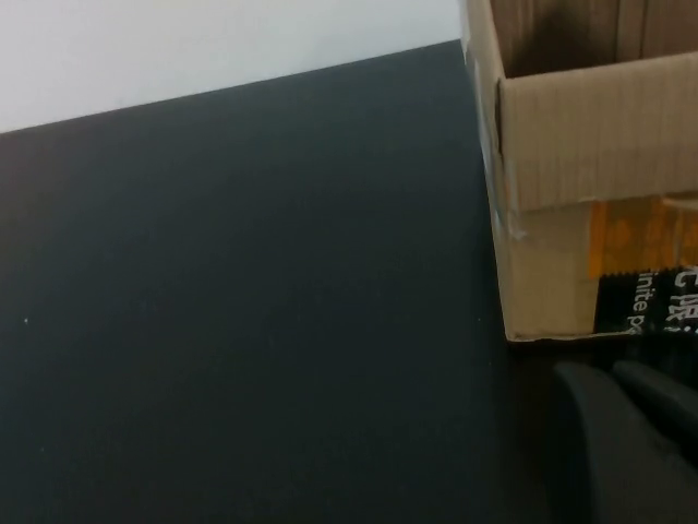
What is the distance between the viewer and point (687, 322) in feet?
0.966

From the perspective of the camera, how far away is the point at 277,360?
1.103 feet

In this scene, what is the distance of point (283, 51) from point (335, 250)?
0.990ft

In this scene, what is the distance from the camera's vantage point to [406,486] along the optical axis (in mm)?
271

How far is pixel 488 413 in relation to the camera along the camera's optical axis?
0.289 meters

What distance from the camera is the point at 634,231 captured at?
25.7 centimetres

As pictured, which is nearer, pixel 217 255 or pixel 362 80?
pixel 217 255

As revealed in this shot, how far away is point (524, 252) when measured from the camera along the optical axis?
268 mm

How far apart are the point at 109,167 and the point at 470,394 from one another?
0.362 m

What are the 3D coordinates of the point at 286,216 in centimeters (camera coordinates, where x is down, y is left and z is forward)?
(-3.9, 3.8, 43.0)

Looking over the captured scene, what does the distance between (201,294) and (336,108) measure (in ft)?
0.703

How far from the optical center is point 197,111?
57.2 cm

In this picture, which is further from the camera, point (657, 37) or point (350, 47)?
point (350, 47)

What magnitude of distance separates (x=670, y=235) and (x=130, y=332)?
277mm

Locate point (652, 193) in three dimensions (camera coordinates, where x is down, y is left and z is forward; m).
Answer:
(-0.030, -0.110, 0.240)

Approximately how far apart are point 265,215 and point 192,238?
0.163 ft

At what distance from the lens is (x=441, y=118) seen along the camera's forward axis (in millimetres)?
483

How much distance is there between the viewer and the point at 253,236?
0.420m

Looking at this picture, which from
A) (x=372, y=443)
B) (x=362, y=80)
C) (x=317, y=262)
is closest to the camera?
(x=372, y=443)

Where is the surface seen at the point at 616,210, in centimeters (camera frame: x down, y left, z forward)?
(-2.5, -10.1, 24.8)

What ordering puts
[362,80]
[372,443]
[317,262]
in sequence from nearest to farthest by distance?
[372,443] → [317,262] → [362,80]

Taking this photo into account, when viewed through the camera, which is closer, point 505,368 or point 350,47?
point 505,368

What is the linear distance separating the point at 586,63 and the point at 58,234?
1.213 feet
